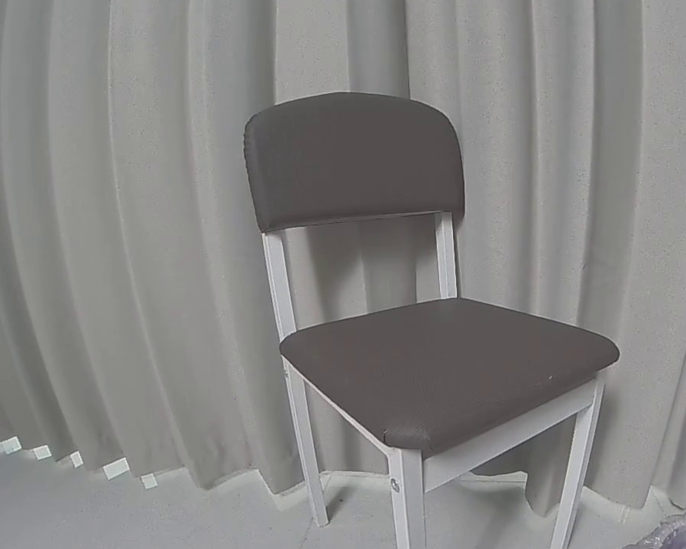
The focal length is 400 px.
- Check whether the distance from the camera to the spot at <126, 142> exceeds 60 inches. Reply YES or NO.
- NO
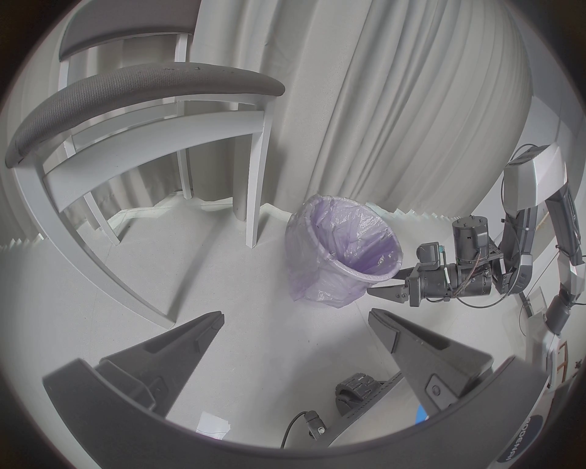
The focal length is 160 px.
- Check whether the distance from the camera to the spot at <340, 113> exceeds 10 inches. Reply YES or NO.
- YES
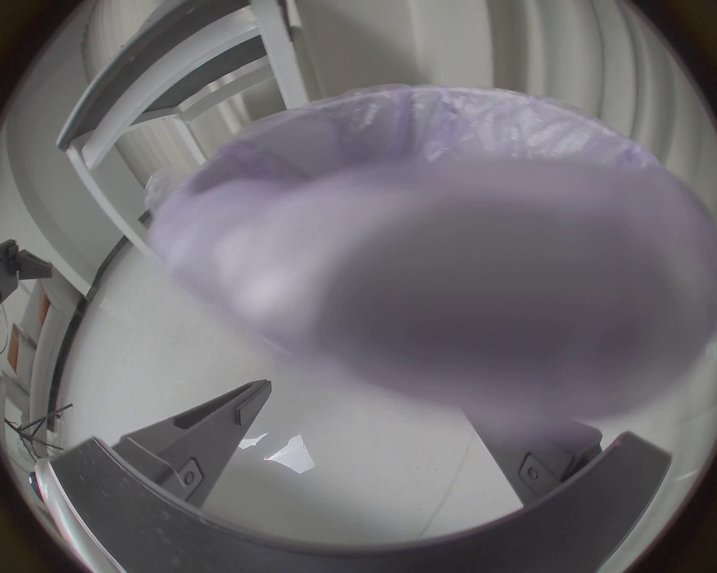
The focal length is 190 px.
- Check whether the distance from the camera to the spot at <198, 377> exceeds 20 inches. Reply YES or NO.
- NO
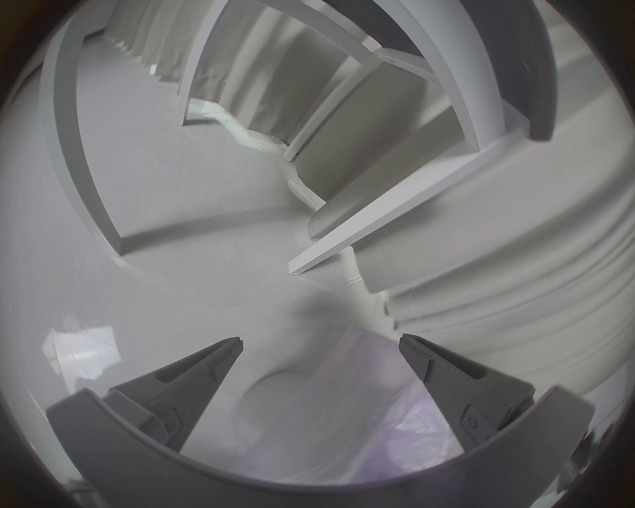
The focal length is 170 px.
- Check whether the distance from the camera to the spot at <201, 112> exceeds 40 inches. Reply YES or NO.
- NO
